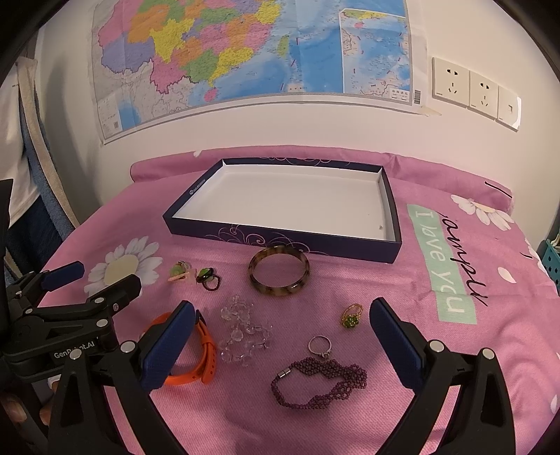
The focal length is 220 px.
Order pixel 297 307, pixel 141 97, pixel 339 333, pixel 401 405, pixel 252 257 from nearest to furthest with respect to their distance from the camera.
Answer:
pixel 401 405, pixel 339 333, pixel 297 307, pixel 252 257, pixel 141 97

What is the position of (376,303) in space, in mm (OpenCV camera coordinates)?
(49, 31, 99)

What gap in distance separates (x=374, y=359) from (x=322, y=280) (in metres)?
0.091

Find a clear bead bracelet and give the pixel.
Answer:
(245, 333)

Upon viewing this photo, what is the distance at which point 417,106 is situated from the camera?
28.5cm

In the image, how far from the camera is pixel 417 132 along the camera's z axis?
12.52 inches

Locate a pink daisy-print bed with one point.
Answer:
[525,329]

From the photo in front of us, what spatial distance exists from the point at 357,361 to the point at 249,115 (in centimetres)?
45.3

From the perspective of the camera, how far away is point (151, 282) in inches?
8.43

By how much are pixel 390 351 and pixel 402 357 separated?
0.42 inches

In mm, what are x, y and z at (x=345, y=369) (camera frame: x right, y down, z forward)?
(48, 94, 135)

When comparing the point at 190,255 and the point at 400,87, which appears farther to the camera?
the point at 400,87

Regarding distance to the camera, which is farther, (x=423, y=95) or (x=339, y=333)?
(x=423, y=95)

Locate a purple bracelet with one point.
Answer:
[320,383]

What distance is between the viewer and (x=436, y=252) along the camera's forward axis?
0.698ft

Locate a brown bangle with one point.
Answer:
(279,275)

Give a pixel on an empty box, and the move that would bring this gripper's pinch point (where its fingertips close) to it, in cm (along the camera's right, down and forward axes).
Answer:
[280,235], offset (-0.2, -4.4, 9.6)

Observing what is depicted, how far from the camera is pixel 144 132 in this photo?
1.514 ft

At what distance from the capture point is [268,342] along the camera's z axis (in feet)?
0.524

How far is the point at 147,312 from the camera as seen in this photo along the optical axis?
0.183 m

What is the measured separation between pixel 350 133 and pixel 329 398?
41.7 centimetres

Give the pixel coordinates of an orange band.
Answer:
(205,350)

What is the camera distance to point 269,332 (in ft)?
0.548
